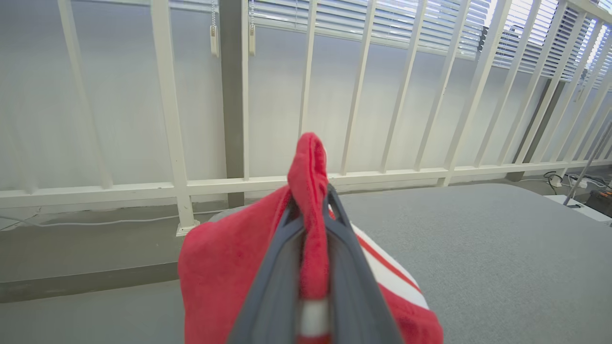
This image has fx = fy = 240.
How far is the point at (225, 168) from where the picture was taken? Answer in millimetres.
1050 millimetres.

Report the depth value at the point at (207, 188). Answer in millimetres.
780 millimetres.

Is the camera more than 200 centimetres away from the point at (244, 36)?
Nope.

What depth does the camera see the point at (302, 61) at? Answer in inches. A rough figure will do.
37 inches.

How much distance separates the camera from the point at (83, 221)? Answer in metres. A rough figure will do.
0.82 metres.

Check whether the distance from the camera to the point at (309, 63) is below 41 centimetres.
Nope.

